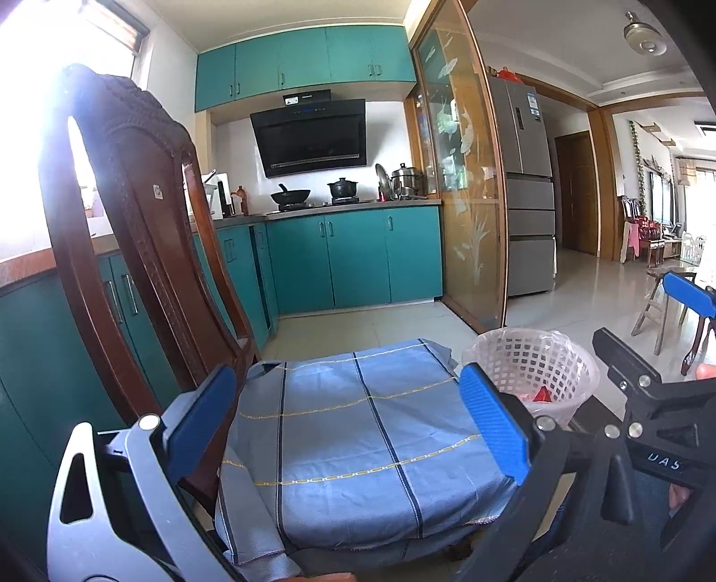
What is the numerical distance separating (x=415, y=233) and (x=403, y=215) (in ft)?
0.520

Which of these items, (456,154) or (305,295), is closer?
(456,154)

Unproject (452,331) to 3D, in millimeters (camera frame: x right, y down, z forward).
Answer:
(657, 274, 1620)

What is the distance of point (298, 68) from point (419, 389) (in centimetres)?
230.2

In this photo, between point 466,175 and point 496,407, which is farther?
point 466,175

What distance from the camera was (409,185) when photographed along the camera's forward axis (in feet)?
7.134

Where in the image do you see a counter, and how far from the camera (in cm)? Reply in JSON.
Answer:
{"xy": [349, 207], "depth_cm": 188.1}

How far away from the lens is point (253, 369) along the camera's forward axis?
54.3cm

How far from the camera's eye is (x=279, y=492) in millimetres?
285

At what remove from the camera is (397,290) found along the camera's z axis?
2.067m

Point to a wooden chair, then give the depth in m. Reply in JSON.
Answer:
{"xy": [134, 215], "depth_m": 0.258}

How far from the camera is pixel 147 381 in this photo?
0.510 metres

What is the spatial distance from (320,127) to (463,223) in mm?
1340

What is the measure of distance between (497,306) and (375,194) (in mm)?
1463

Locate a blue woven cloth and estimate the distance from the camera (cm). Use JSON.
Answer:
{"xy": [358, 425], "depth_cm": 41.1}

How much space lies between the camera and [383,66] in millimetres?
1664

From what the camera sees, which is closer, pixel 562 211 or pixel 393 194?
pixel 393 194

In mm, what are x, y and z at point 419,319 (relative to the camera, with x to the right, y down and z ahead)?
(496, 216, 1848)

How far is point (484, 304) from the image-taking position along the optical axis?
1437mm

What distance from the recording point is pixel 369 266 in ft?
6.572
